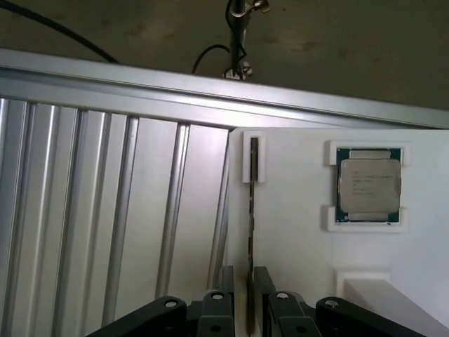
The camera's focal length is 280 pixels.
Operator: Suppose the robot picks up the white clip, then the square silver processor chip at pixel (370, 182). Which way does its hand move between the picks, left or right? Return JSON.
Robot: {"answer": "right"}
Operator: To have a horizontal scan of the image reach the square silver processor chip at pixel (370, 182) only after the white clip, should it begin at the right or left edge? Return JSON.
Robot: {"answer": "left"}
